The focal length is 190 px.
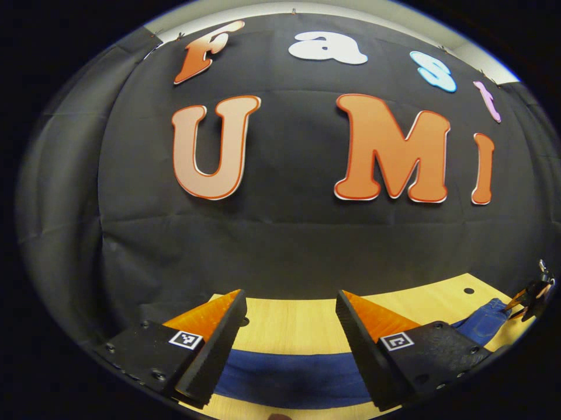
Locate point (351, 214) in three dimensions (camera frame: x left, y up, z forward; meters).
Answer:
(-0.183, -0.014, 0.459)

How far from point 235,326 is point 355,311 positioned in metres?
0.09

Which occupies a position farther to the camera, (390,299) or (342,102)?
(390,299)

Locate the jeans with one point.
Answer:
[293,376]

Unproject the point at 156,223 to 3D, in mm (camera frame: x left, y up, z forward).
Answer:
(393, -44, 499)

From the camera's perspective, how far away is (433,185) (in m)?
0.39

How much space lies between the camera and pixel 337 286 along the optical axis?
21.49 inches

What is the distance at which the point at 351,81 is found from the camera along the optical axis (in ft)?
1.18

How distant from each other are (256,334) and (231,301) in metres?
0.44

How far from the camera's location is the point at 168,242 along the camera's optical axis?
1.700 ft

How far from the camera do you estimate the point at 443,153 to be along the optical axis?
34.9cm

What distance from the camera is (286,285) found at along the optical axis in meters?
0.56

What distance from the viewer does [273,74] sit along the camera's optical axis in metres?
0.39

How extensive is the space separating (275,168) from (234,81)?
33.0 cm

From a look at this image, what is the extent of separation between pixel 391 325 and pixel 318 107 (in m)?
0.49

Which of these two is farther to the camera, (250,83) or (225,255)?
(225,255)

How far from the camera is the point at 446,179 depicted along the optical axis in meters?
0.38
